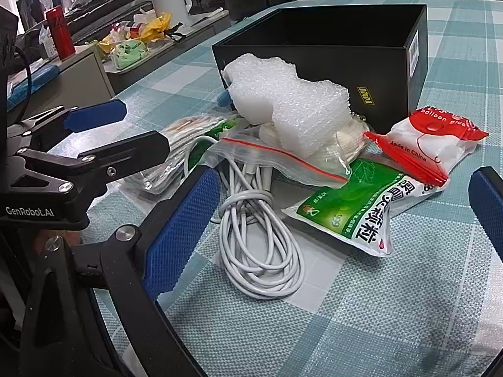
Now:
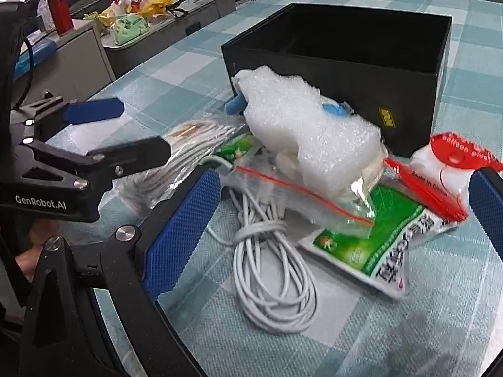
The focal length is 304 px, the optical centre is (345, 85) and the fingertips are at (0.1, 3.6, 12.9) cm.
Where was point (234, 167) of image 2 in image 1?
[220, 140]
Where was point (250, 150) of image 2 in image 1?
[235, 126]
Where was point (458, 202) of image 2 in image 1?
[437, 164]
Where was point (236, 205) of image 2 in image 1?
[224, 182]
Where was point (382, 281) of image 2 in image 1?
[363, 242]
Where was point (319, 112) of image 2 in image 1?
[294, 82]
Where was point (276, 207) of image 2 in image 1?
[260, 178]
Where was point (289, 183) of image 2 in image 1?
[269, 147]
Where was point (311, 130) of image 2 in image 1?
[286, 96]
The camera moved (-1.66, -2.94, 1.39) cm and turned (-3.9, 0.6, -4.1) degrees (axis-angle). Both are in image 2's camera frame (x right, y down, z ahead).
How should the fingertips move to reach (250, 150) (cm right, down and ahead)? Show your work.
Match in image 1: (235, 126)
Lens distortion: small
Corrected for the turn = (235, 126) rotated by (3.9, -0.6, 4.1) degrees = (230, 97)
Disparity in y = 97 - 150 = -53 px
Pixels from centre = 97 - 85 = 12 px
Depth = (focal length × move down - pixels from centre × move ahead) / disparity = (304 × (-2.94) - 12 × 1.39) / (-53) = (-893.76 - 16.68) / (-53) = -910.44 / (-53) = 17.2 cm
Right of the camera ≈ -5.7 cm
Down from the camera ≈ 3.9 cm
Offset = (right, down, depth) - fingertips = (-5.7, 3.9, 17.2) - (0.1, 3.6, 12.9) = (-5.8, 0.3, 4.3) cm
Is that point where the fingertips would close? no
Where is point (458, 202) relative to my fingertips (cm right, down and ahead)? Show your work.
Match in image 1: (437, 164)
Lens distortion: too large to triangulate
Depth by eye ≈ 16.0 cm
Right of the camera ≈ 6.6 cm
Down from the camera ≈ 6.9 cm
Offset = (right, down, depth) - fingertips = (6.6, 6.9, 16.0) - (0.1, 3.6, 12.9) = (6.5, 3.3, 3.1) cm
Is that point where the fingertips would close? no
